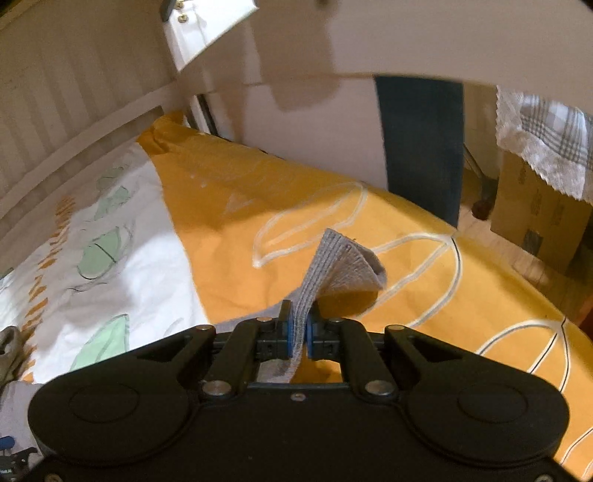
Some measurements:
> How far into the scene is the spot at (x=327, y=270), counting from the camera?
4.8in.
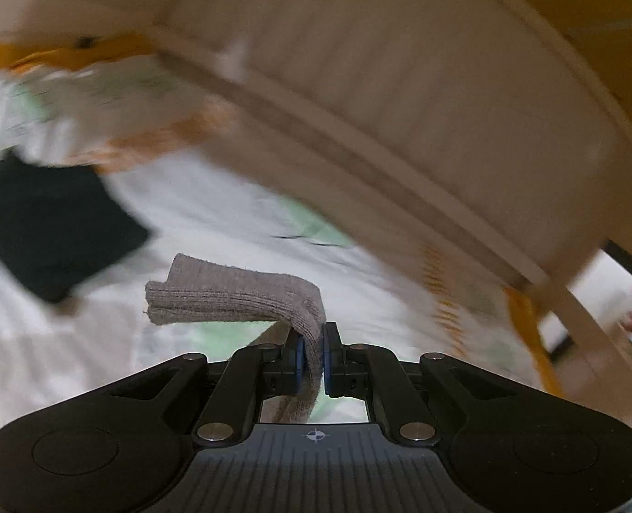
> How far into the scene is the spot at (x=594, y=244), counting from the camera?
41.6in.
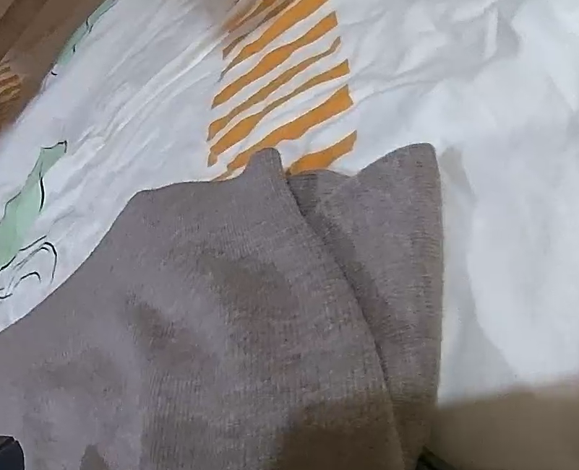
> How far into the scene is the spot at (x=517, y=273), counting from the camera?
4.9in.
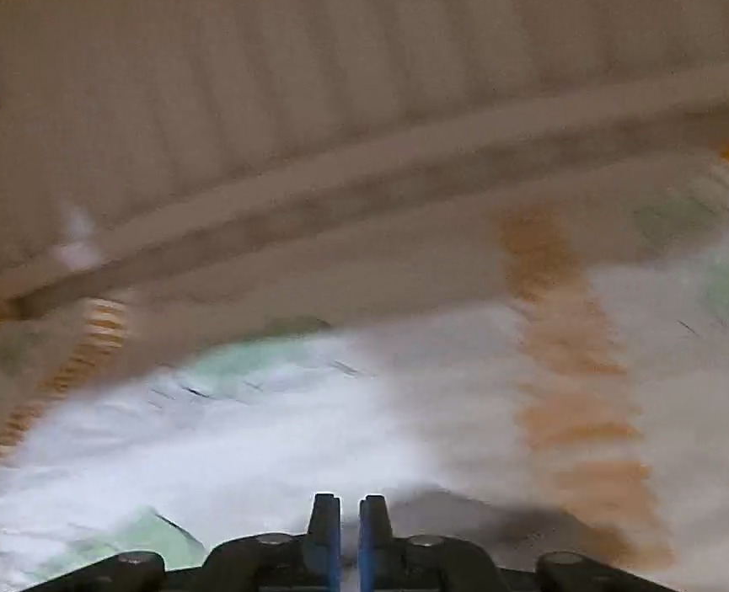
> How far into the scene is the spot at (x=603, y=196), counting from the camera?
39.3in.
